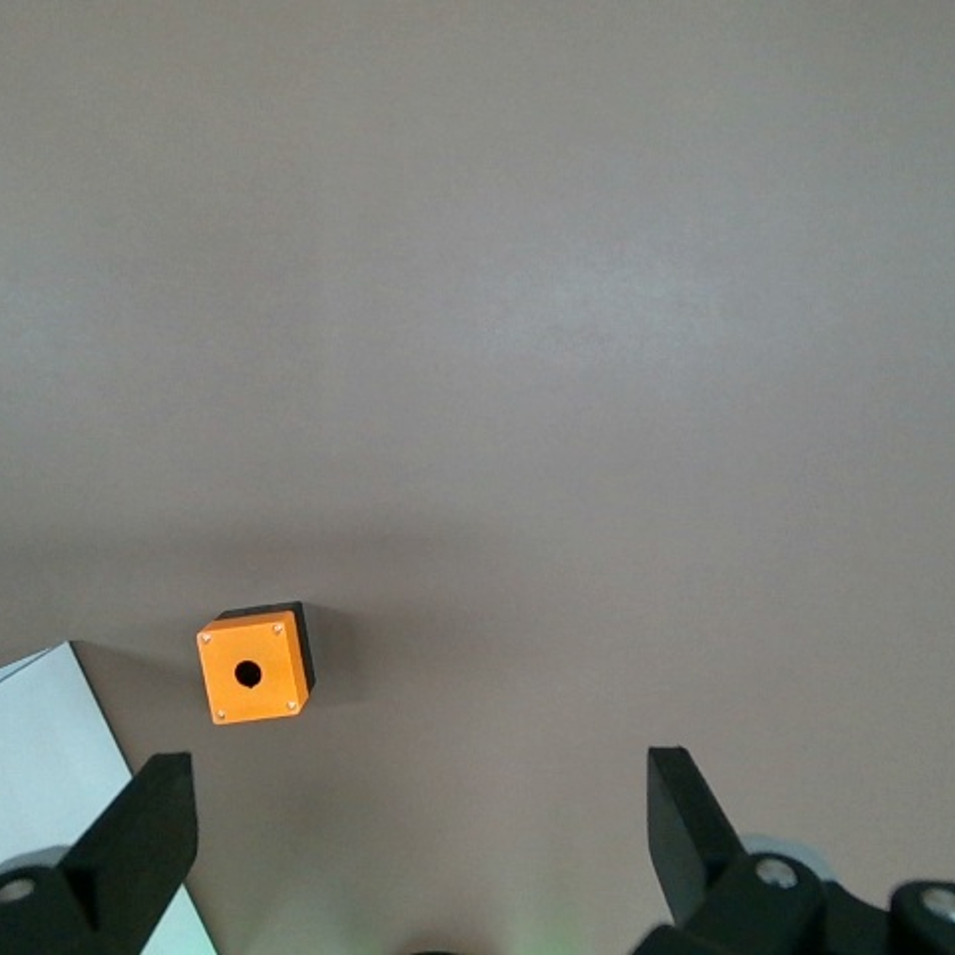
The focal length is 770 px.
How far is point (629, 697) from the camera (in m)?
0.669
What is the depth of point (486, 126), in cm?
61.5
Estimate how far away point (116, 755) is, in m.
0.666
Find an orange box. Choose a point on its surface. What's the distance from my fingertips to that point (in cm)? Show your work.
Where the fingertips would meet: at (421, 761), depth ~ 16.4 cm
Orange box: at (253, 651), depth ~ 60.4 cm
Ahead = object depth - fingertip depth = 60.4 - 16.4 = 44.0 cm
Right of the fingertips ~ -16.1 cm
Down from the fingertips ~ 7.5 cm
Distance = sqrt(ahead**2 + right**2 + down**2) = sqrt(44.0**2 + (-16.1)**2 + 7.5**2) = 47.4 cm
